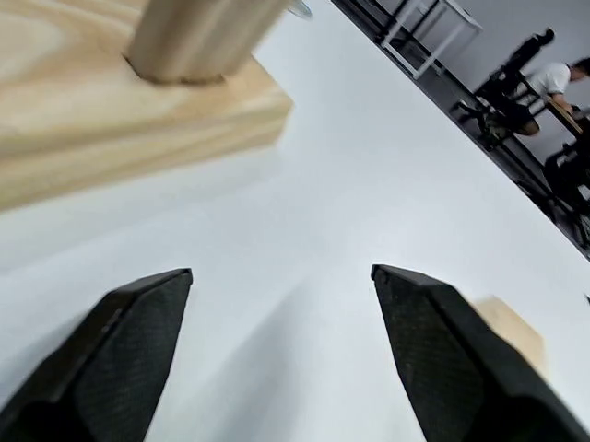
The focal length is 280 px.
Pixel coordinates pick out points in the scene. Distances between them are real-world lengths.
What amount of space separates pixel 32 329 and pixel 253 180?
0.118m

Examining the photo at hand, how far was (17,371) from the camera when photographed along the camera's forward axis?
8.2 centimetres

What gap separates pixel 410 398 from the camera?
0.075m

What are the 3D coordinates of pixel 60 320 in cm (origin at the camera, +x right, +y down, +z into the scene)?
(-7.7, 2.5, 9.4)

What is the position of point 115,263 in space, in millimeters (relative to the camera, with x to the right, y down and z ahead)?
(-68, 7, 110)

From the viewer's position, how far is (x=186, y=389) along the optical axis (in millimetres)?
98

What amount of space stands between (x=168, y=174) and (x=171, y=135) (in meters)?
0.022

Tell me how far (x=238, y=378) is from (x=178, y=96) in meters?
0.122

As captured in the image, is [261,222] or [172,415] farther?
[261,222]

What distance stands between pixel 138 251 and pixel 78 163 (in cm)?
3.9

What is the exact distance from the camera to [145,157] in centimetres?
12.5

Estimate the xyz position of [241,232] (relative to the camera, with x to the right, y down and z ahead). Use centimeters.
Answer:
(-2.5, -0.6, 14.4)

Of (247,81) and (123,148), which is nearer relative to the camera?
(123,148)

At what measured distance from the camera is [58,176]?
10.4cm

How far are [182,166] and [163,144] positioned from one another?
0.067ft

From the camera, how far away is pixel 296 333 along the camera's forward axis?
128mm

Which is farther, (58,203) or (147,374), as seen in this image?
(58,203)

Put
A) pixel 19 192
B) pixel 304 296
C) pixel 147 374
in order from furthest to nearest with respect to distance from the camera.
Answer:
pixel 304 296 > pixel 19 192 > pixel 147 374

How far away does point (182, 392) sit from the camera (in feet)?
0.320

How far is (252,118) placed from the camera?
155 mm

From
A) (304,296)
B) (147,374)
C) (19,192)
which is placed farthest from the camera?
(304,296)

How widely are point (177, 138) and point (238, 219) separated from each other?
47 mm

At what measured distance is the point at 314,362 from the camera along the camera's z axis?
12.5cm
